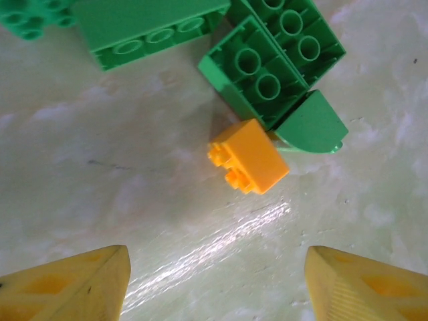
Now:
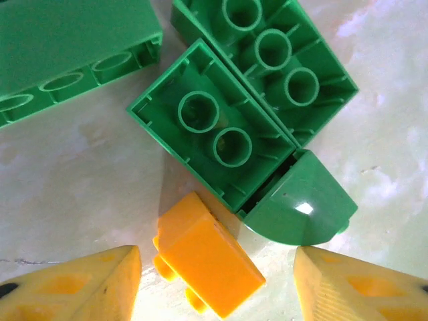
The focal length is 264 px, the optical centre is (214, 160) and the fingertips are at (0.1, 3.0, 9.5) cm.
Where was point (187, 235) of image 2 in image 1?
[241, 131]
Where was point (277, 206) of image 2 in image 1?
[296, 123]
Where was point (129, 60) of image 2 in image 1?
[199, 26]
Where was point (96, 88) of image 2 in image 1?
[171, 47]
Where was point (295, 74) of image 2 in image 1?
[305, 40]
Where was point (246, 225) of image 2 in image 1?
[277, 132]
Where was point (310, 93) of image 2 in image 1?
[315, 53]
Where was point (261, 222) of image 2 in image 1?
[287, 132]
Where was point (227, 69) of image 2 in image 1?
[266, 34]
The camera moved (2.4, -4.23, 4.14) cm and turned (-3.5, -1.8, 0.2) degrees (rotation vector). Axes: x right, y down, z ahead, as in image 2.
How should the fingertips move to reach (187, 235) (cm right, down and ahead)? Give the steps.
Same point in image 1: (241, 131)
Lens distortion: small
With the camera's turn undone = (241, 131) rotated by (3.5, 1.8, -0.2) degrees = (250, 114)
Disparity in y = 114 - 235 = -121 px
Pixels from centre = 114 - 160 = -46 px
Depth = (focal length * move down - pixels from centre * move ahead) / disparity = (264 * (-4.23) - (-46) * 4.14) / (-121) = (-1116.72 - (-190.44)) / (-121) = -926.28 / (-121) = 7.7 cm
Right of the camera = (x - centre x) * depth / focal length = (187 - 214) * 7.7 / 264 = -0.8 cm
Down from the camera = (y - centre y) * depth / focal length = (235 - 160) * 7.7 / 264 = 2.2 cm
Offset = (right, down, depth) - fingertips = (-0.8, 2.2, 7.7) - (0.1, 3.0, 9.5) = (-0.9, -0.8, -1.8) cm
Between the fingers? maybe
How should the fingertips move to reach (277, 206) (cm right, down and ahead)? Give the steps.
Same point in image 1: (296, 123)
Lens distortion: small
With the camera's turn undone = (296, 123) rotated by (3.5, 1.8, -0.2) degrees = (306, 106)
Disparity in y = 106 - 206 = -100 px
Pixels from centre = 106 - 160 = -54 px
Depth = (focal length * move down - pixels from centre * move ahead) / disparity = (264 * (-4.23) - (-54) * 4.14) / (-100) = (-1116.72 - (-223.56)) / (-100) = -893.16 / (-100) = 8.9 cm
Right of the camera = (x - centre x) * depth / focal length = (277 - 214) * 8.9 / 264 = 2.1 cm
Down from the camera = (y - centre y) * depth / focal length = (206 - 160) * 8.9 / 264 = 1.6 cm
Offset = (right, down, depth) - fingertips = (2.1, 1.6, 8.9) - (0.1, 3.0, 9.5) = (2.0, -1.4, -0.6) cm
Between the fingers? maybe
